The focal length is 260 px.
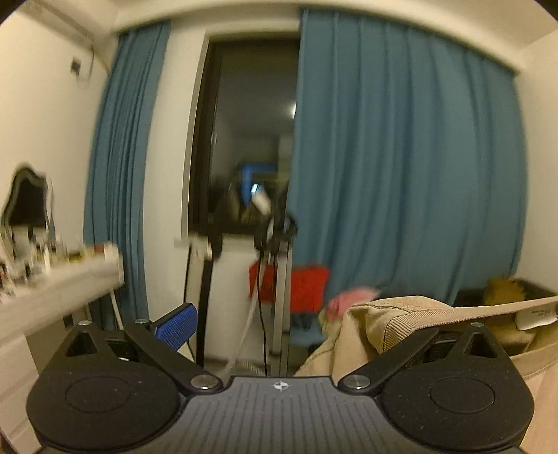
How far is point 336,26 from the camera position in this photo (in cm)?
123.3

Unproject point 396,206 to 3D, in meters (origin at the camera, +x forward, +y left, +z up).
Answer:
(1.430, -0.669, 0.225)

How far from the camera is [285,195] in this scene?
1.522 meters

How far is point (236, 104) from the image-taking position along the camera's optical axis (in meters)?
1.570

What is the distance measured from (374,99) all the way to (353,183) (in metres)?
0.558

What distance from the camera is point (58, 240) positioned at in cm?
113.5

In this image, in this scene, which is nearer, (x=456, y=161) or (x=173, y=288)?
(x=456, y=161)

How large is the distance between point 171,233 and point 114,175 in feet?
1.979

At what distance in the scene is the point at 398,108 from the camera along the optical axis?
1.324 m

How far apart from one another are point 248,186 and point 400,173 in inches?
37.60

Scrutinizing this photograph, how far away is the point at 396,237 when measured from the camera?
1452 mm

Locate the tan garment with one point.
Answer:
(390, 325)

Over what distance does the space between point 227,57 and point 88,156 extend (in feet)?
4.172

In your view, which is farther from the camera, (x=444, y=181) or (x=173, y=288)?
(x=173, y=288)

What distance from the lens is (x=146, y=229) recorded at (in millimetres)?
1635

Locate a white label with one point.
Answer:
(537,314)

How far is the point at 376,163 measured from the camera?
4.549ft

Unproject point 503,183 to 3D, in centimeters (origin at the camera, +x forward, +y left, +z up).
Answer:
(130.9, -155.1, 42.8)
